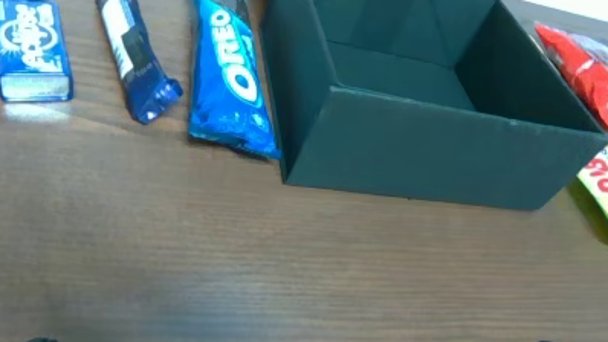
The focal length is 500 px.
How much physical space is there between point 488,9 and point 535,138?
0.611 feet

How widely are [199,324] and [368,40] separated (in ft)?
1.026

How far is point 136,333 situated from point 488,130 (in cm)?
22.4

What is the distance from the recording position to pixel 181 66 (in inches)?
14.22

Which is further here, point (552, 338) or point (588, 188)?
point (588, 188)

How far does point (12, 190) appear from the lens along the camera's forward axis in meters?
0.248

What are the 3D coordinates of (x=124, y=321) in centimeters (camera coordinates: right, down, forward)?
(-8.2, 6.9, 22.2)

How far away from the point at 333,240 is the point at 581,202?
0.241 meters

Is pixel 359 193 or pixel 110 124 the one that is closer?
pixel 110 124

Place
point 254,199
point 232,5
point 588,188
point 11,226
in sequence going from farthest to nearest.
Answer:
1. point 588,188
2. point 232,5
3. point 254,199
4. point 11,226

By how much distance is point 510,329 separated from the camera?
0.295 metres

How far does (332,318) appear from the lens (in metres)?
0.260

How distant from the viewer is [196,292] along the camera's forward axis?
243 mm

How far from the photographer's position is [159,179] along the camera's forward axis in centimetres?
28.4

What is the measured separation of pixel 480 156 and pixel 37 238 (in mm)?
258

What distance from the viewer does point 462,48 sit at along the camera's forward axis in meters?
0.476

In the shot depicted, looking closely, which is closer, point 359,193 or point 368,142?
point 368,142

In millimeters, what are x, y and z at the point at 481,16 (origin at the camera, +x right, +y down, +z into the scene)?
(159, -139, 454)

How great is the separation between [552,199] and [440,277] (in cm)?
15.7

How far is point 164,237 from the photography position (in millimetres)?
259

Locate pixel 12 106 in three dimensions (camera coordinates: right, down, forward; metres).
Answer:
(-0.170, -0.038, 0.285)

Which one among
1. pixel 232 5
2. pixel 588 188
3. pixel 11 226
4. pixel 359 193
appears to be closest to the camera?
pixel 11 226

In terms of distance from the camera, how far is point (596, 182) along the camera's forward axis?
42.0cm
